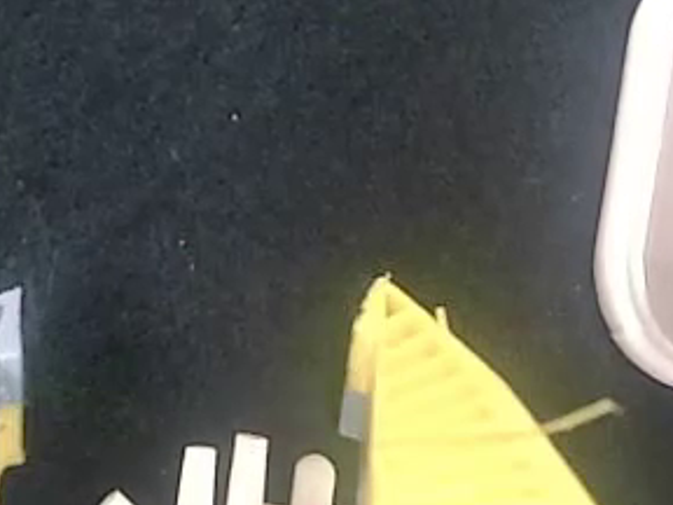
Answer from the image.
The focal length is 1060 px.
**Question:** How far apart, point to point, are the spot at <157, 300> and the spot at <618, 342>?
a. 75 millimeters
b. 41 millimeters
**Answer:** a

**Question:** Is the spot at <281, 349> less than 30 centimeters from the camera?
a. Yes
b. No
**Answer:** a

